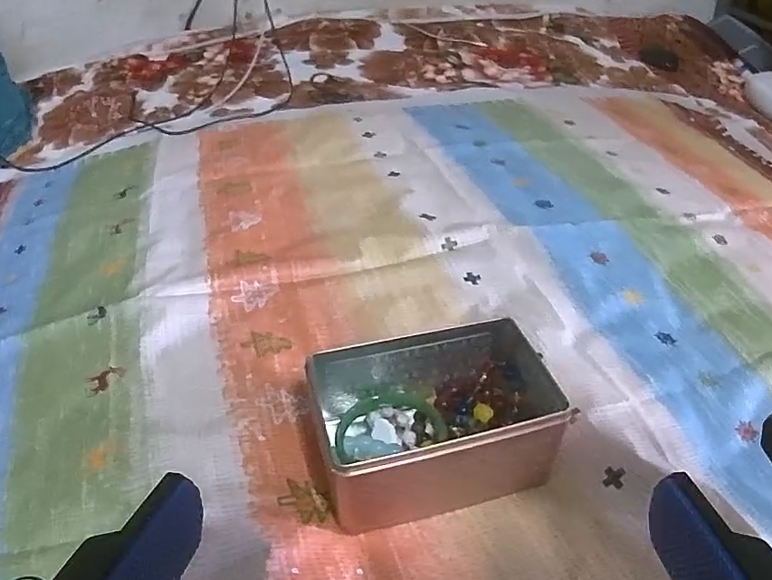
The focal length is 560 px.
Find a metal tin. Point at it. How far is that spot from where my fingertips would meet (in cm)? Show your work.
Where the fingertips would meet: at (423, 471), depth ≈ 13.1 cm
Metal tin: at (482, 466), depth ≈ 31.1 cm
Forward = object depth − fingertip depth = 31.1 − 13.1 = 18.0 cm
Right of the fingertips ≈ 3.3 cm
Down from the fingertips ≈ 4.5 cm
Straight-line distance = √(forward² + right² + down²) = √(18.0² + 3.3² + 4.5²) = 18.8 cm
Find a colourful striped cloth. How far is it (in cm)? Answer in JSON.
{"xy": [120, 319], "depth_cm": 43.6}
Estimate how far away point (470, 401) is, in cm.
39.3
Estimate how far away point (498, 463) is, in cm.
31.4
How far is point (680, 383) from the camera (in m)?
0.415
